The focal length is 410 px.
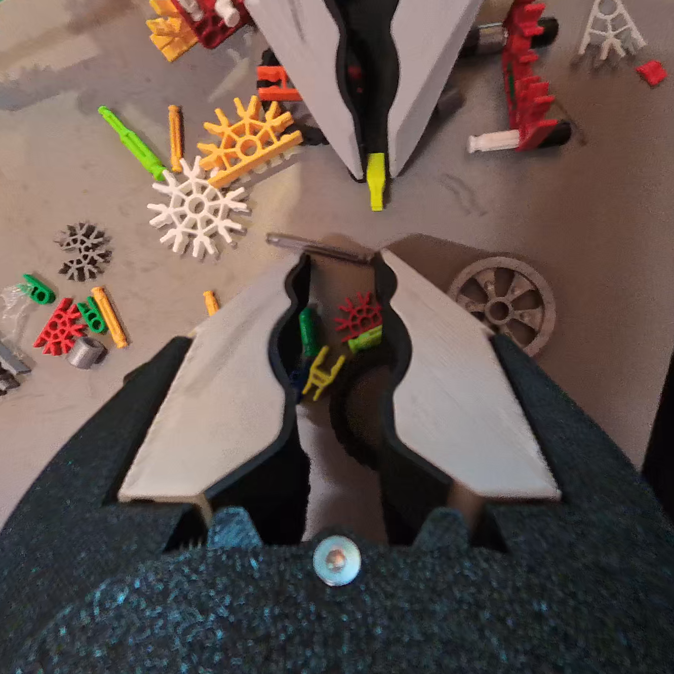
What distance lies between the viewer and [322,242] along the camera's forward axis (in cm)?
15.3

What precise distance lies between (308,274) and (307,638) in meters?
0.107

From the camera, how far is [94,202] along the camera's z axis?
15.9 centimetres

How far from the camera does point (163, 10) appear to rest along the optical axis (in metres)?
0.132

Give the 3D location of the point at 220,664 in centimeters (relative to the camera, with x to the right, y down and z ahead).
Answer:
(-1.2, 3.4, 4.7)

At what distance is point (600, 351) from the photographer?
0.479ft

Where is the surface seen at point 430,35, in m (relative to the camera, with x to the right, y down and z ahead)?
(0.025, -0.081, 0.100)

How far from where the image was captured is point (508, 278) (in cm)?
14.6

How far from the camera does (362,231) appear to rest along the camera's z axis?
0.495 ft

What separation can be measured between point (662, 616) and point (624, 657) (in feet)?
0.036

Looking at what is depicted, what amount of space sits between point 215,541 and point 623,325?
0.150m

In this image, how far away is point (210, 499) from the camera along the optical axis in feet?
0.214

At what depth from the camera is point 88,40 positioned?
155 millimetres

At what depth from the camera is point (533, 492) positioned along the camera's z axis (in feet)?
0.213

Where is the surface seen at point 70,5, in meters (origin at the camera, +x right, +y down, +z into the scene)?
(-0.108, -0.136, 0.155)
